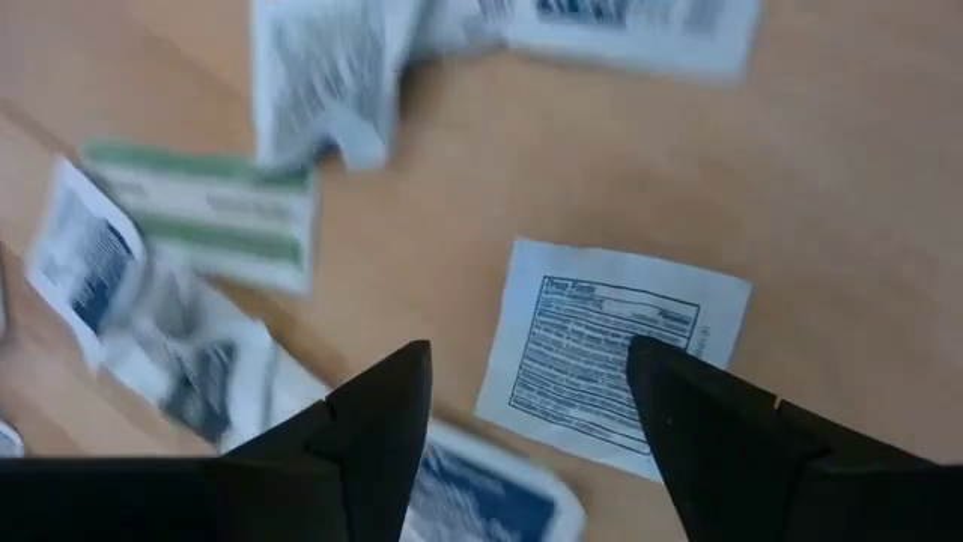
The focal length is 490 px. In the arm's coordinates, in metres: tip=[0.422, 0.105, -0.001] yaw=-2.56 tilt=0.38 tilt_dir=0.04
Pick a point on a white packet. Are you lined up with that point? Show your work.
White packet: at (611, 359)
Going straight down, the gripper lands at: (535, 350)
Gap right in the image: about 0.017 m
Gap up in the image: about 0.000 m
Image right, in the arm's axes = (cos(yaw), sin(yaw)) = (cos(-2.56), sin(-2.56)) = (-0.836, -0.549)
Image up, in the arm's axes = (-sin(yaw), cos(yaw)) = (0.549, -0.836)
Move = gap right * image right + gap up * image up = 0.017 * (-0.836, -0.549) + 0.000 * (0.549, -0.836) = (-0.014, -0.009) m
Target = tip + move = (0.422, 0.105) + (-0.014, -0.009) = (0.408, 0.096) m
Length of the move = sqrt((-0.014)^2 + (-0.009)^2) = 0.017 m
Lined up (within 0.02 m)? 0.017 < 0.02, so yes
